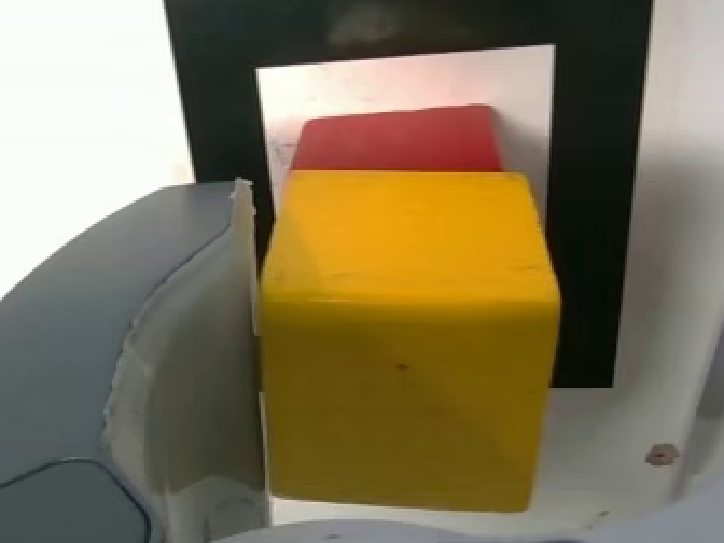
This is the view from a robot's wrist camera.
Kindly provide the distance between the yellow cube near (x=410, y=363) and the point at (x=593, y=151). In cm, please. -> about 8.8 centimeters
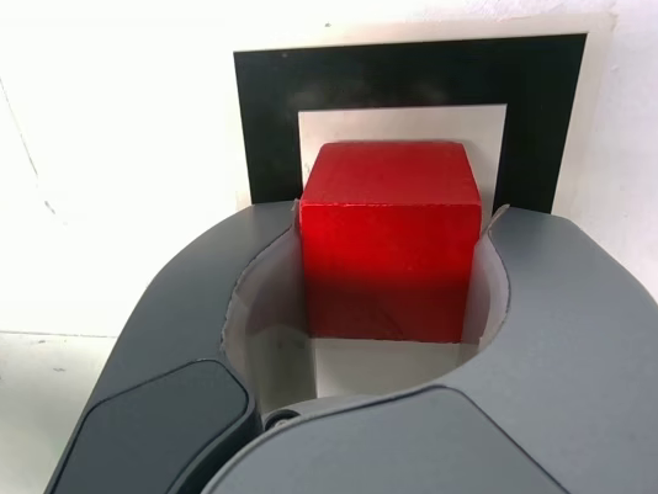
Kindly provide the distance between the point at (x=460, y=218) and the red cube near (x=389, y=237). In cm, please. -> about 1.6 centimeters
